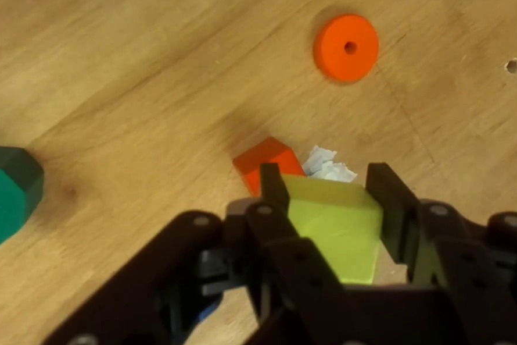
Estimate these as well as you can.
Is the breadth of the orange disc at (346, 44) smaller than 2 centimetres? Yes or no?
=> No.
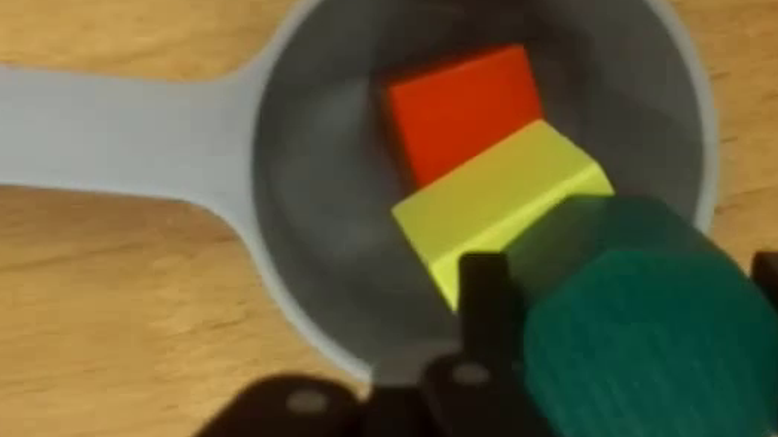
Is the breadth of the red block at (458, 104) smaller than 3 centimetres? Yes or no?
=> Yes.
